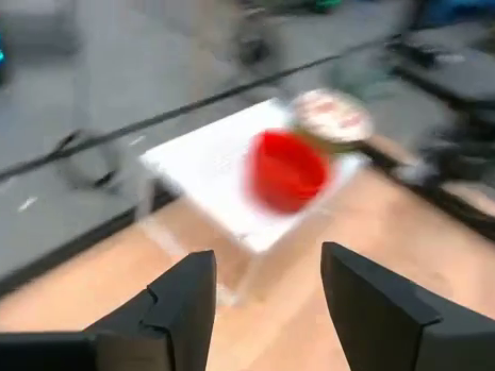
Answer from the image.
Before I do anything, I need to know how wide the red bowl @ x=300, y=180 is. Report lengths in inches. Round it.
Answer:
Somewhere near 4 inches.
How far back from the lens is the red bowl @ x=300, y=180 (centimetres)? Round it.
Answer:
I'd say 54 centimetres.
